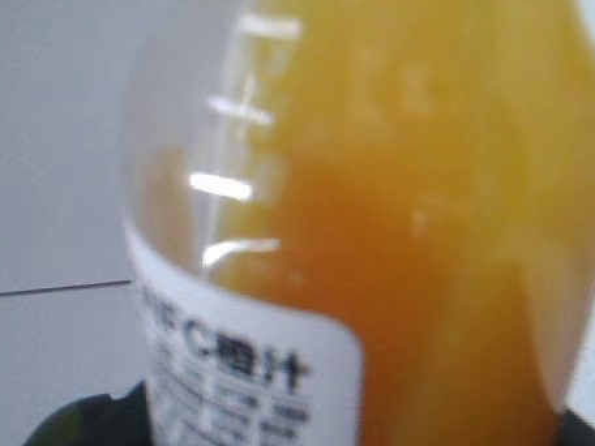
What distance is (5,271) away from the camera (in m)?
0.387

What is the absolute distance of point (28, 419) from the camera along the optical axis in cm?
40.9

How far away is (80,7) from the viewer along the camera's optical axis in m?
0.381

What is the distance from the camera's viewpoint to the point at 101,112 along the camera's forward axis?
395 millimetres

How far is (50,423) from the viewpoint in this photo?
9.29 inches

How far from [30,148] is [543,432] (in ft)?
1.171

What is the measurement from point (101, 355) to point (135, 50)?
19.3 cm

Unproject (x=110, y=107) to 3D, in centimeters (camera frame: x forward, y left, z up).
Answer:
(39.7, 11.3, 7.0)

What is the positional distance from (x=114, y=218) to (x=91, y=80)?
8.4 centimetres

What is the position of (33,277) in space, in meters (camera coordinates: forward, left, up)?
(0.393, 0.158, -0.032)

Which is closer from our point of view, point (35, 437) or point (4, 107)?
point (35, 437)

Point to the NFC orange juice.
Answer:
[428,234]

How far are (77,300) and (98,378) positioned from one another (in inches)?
2.21

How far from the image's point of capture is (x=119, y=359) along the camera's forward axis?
1.391ft

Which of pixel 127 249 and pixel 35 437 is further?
pixel 127 249

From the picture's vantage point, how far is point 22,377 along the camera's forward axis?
0.404 meters

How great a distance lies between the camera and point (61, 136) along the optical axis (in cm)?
38.8
